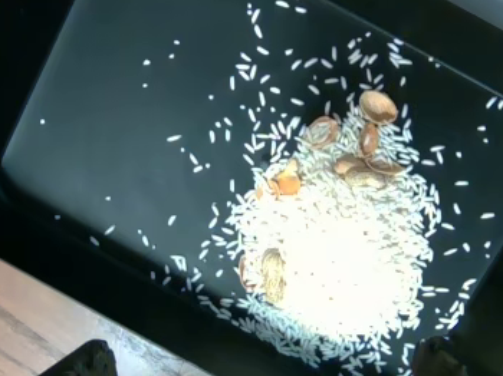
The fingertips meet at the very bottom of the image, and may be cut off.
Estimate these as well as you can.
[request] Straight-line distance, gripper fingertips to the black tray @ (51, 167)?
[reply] 7.6 inches
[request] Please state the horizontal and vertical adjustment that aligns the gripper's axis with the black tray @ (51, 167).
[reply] left 4.3 inches and down 0.8 inches
